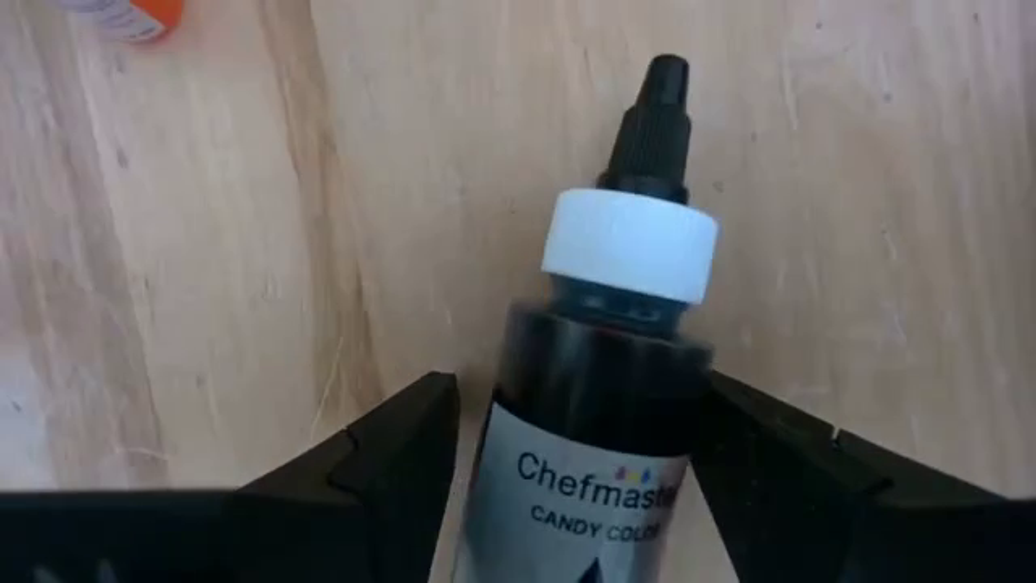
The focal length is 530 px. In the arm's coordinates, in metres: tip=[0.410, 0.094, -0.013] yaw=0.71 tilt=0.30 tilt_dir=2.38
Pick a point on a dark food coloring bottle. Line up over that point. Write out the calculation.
Dark food coloring bottle: pixel (580, 468)
Going straight down, the gripper lands at: (571, 383)
Offset right in the picture ~ 0.000 m
Offset up in the picture ~ -0.005 m
Picture right, in the arm's axes = (cos(yaw), sin(yaw)) = (cos(0.71), sin(0.71)) = (0.758, 0.652)
Picture up, in the arm's axes = (-sin(yaw), cos(yaw)) = (-0.652, 0.758)
Move = offset right * picture right + offset up * picture up = 0.000 * (0.758, 0.652) + (-0.005) * (-0.652, 0.758) = (0.003, -0.004) m
New position = tip + move = (0.410, 0.094) + (0.003, -0.004) = (0.413, 0.090) m
Length of the move = sqrt(0.003**2 + (-0.004)**2) = 0.005 m
Lined up before the move (within 0.02 m)? 0.005 < 0.02, so yes
